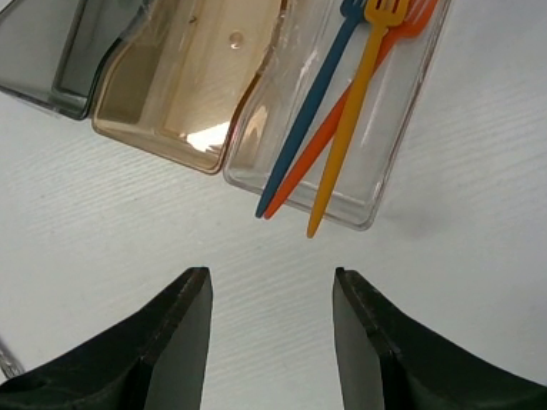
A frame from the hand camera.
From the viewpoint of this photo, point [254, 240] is 13.8 inches away.
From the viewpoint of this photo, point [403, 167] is 12.9 inches away.
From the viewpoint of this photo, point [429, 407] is 2.3 inches away.
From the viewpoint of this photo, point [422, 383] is 2.8 inches away.
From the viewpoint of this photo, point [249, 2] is 13.7 inches away.
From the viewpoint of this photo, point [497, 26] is 12.4 inches away.
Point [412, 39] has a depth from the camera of 12.8 inches.
